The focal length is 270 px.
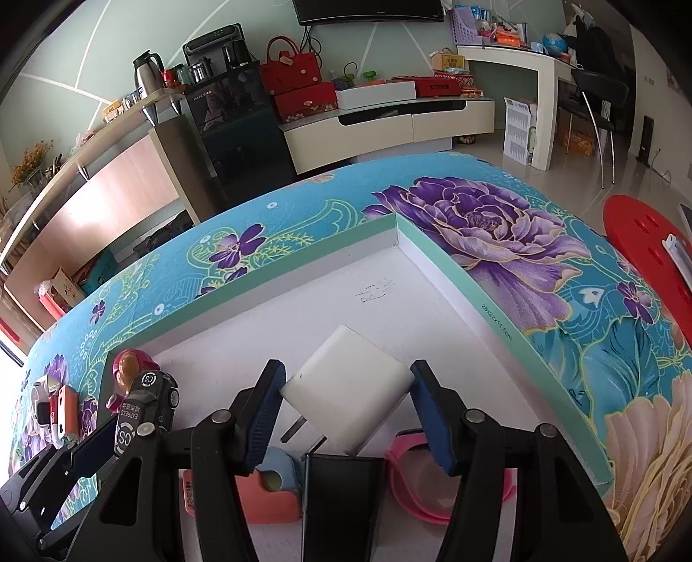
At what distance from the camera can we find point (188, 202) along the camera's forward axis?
770 mm

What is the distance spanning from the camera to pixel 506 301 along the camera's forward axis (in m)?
0.16

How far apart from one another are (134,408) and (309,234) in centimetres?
20.5

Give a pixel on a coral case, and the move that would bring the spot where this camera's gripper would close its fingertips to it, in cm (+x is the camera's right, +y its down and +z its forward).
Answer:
(259, 493), offset (-4.1, 5.6, -3.4)

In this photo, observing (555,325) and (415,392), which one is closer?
(415,392)

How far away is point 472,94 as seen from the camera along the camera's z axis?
1.13 metres

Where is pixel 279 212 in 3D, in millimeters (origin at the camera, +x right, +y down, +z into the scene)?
(-74, -95, 281)

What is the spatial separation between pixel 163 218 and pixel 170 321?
1507 millimetres

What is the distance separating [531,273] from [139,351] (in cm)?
31.0

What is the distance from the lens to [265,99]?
2.668 ft

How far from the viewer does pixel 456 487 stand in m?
0.10

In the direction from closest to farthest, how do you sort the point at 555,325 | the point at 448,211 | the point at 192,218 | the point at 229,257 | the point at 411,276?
the point at 555,325, the point at 411,276, the point at 448,211, the point at 229,257, the point at 192,218

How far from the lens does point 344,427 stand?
0.09 metres

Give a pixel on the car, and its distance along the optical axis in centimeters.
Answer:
(147, 402), 11.0 centimeters

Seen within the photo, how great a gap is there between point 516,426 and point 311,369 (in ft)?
0.37

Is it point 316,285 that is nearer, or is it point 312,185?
point 316,285

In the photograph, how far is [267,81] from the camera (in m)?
0.91

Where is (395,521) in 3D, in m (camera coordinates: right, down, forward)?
(0.024, 0.107, 0.091)

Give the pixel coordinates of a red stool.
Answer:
(640, 234)

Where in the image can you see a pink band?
[432, 493]

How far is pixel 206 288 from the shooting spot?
0.757 feet

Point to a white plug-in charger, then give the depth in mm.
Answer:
[350, 385], 95 mm
